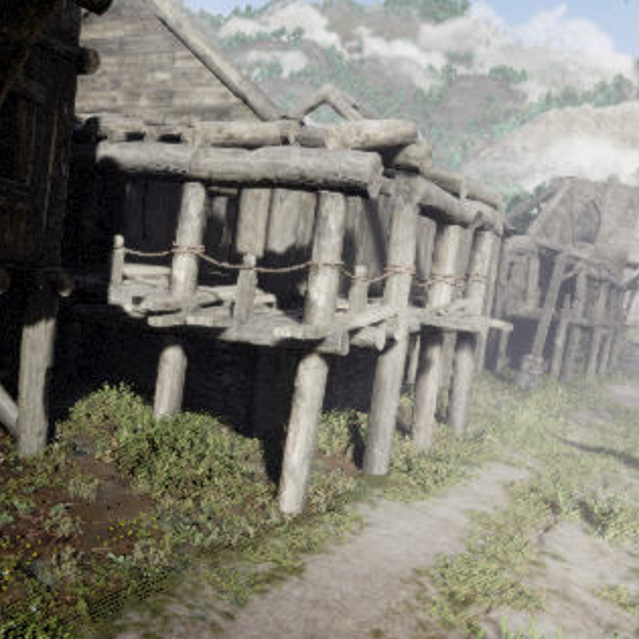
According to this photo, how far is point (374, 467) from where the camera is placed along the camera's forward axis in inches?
424

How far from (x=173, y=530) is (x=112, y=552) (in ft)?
2.80

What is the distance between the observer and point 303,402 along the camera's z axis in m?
8.75

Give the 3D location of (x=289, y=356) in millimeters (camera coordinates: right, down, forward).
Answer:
(-619, 709, 12111)

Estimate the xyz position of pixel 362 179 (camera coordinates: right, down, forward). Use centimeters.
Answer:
(50, -178, 863)

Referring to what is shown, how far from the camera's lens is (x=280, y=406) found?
39.8 feet

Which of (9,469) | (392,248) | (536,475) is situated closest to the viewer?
(9,469)

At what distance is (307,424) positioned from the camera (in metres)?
8.76

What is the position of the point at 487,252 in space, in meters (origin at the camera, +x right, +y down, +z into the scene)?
(3.56, -1.40, 14.84)

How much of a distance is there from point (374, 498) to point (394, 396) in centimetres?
187

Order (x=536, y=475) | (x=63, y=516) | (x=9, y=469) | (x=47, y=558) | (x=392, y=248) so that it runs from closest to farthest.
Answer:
(x=47, y=558) → (x=63, y=516) → (x=9, y=469) → (x=392, y=248) → (x=536, y=475)

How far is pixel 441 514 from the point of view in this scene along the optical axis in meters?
9.29

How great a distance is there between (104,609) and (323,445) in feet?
20.2

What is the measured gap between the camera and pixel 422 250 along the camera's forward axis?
18.0 m

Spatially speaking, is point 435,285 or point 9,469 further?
point 435,285

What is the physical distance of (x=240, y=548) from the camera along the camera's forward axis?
7.09m

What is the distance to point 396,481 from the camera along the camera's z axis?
10511 mm

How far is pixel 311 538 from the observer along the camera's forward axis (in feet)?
24.8

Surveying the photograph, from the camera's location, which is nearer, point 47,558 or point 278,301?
point 47,558

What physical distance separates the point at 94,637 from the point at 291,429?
405cm

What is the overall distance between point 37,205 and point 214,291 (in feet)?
10.7

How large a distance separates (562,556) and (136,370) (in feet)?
27.7

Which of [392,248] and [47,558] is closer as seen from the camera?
[47,558]
